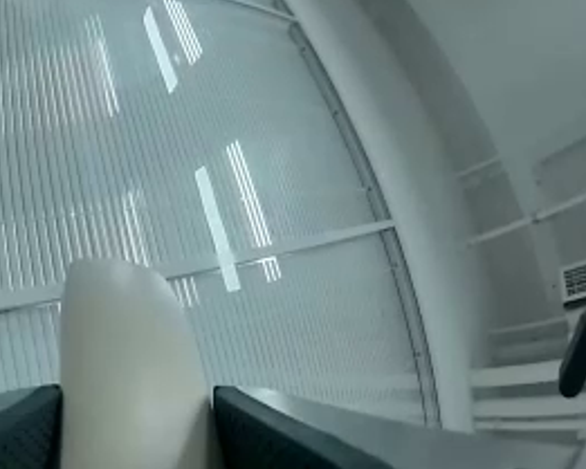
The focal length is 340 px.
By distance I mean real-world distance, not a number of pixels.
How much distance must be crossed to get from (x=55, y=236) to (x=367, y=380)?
1089mm

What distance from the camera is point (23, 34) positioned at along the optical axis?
62.6cm

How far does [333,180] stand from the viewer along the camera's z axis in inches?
54.82

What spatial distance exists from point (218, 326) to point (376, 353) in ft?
2.249

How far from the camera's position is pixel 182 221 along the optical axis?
82.7 centimetres

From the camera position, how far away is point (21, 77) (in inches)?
23.58

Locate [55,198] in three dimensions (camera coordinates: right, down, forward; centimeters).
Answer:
(-49.3, -7.7, 59.8)

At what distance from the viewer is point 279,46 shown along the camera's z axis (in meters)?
1.489

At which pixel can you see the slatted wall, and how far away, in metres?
(97, 99), 0.743 metres

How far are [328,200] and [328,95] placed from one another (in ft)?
1.968

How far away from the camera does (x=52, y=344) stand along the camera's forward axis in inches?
20.98

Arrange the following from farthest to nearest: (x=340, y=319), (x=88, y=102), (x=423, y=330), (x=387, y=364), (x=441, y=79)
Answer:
(x=441, y=79) → (x=423, y=330) → (x=387, y=364) → (x=340, y=319) → (x=88, y=102)

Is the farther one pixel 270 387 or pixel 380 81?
pixel 380 81

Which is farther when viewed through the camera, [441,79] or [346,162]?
[441,79]

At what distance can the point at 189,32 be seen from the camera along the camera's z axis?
1.090 m

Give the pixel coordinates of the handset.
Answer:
(133, 348)

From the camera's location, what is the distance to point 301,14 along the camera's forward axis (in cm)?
171.9

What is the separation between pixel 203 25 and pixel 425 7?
1746mm

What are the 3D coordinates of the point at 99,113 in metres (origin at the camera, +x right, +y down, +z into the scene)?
(-0.467, -0.318, 0.738)
